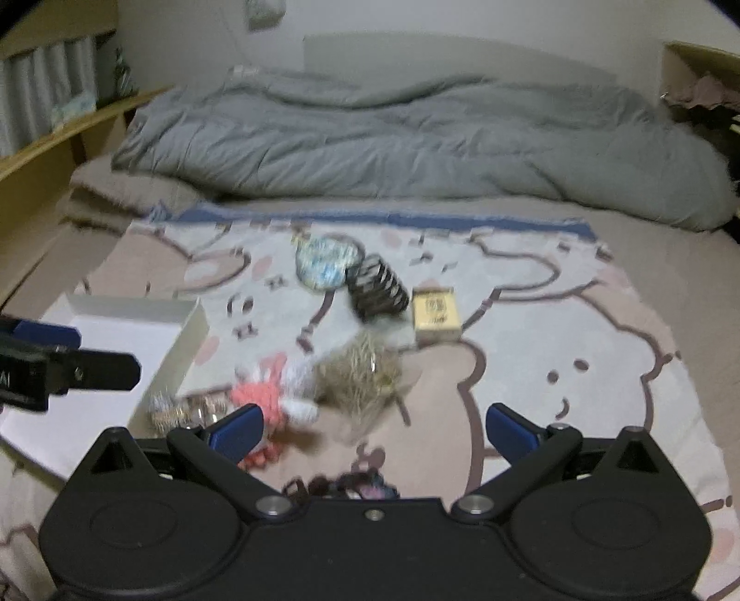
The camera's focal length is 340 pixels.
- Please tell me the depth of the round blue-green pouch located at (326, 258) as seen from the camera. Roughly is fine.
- 47 cm.
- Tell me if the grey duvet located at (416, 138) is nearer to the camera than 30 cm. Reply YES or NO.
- NO.
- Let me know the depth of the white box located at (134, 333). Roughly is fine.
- 40 cm.
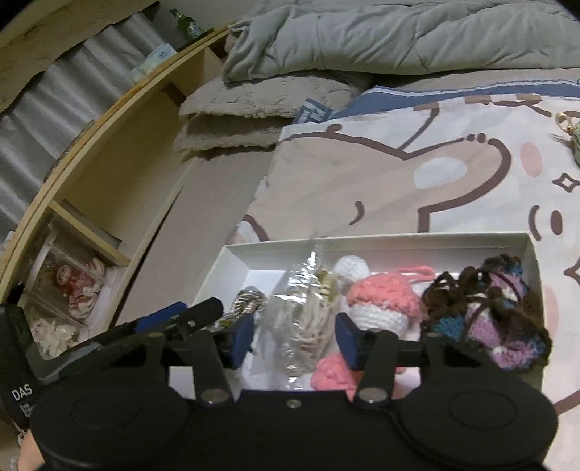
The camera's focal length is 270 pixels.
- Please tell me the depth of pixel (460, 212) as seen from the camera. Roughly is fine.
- 22 cm.
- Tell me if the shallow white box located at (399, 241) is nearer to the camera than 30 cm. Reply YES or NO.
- YES.
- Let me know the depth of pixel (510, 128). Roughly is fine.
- 21 cm.
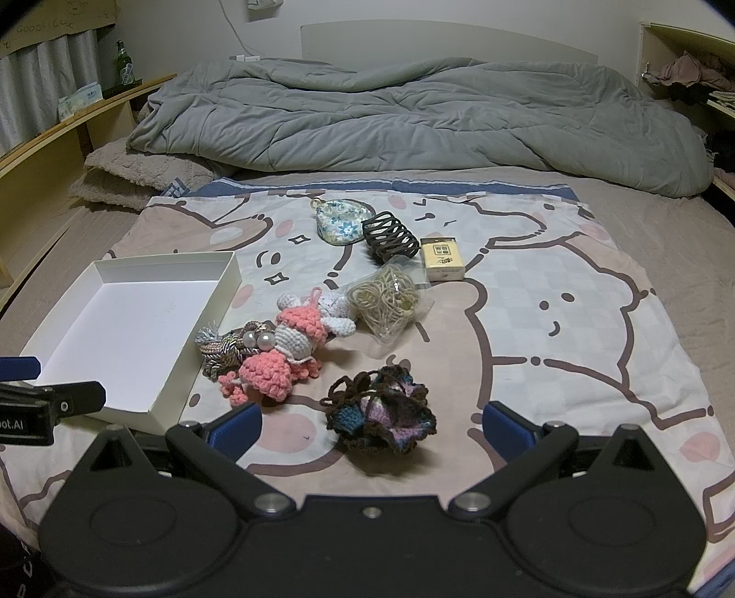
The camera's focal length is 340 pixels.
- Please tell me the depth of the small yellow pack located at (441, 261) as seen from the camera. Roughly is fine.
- 45 cm.
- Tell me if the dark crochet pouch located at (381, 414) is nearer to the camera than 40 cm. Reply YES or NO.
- YES.
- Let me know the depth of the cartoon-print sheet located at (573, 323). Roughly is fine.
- 38 cm.
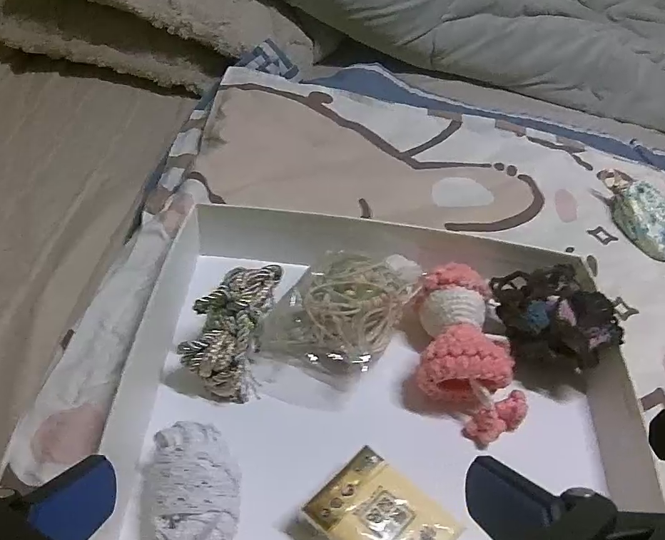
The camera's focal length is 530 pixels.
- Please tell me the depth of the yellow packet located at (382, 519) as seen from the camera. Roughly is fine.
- 25 cm.
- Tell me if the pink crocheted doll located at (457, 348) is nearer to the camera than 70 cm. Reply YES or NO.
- YES.
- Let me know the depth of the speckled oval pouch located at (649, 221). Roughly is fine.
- 48 cm.
